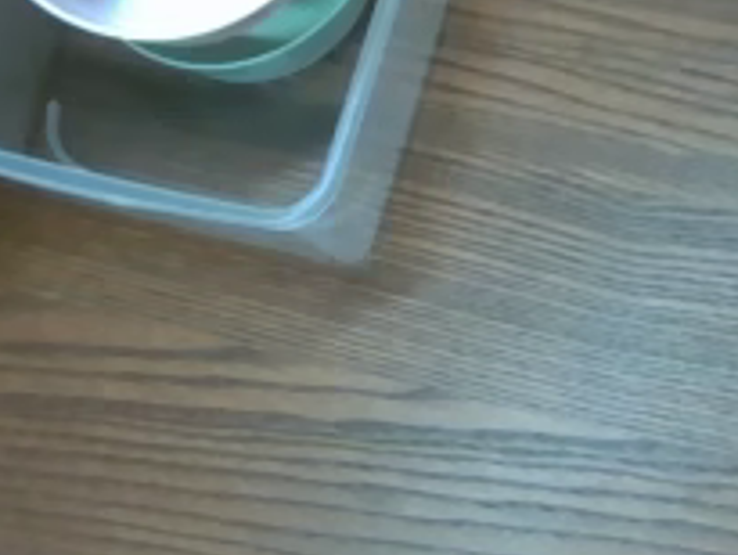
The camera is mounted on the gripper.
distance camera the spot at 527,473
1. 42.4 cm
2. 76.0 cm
1.
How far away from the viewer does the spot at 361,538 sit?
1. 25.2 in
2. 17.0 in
2.
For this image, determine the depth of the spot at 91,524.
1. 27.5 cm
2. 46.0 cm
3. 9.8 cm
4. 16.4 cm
2.
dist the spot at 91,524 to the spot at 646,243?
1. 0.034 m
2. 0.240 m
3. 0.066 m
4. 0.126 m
2.
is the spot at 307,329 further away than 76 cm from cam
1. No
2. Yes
1.
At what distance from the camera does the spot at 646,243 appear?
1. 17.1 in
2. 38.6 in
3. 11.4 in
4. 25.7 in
1.
